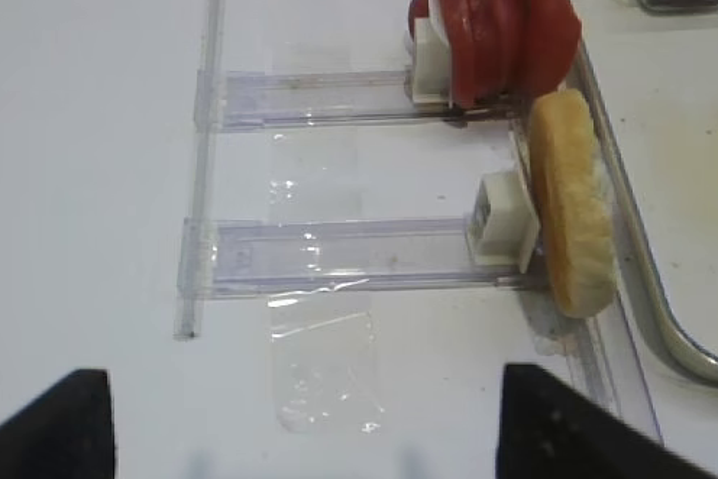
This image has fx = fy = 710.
Input: Could you tell me the side and height adjustment to line the gripper up with the tomato slices located at (497, 25)? I need it in centimetres. Digits only. Count left and down as positive.
Output: -9.1, -4.7
Input: Looking down the gripper's axis, how far ahead of the tips is the tomato slices located at (497, 25)? I need it in centimetres. Digits only.
Output: 23.9
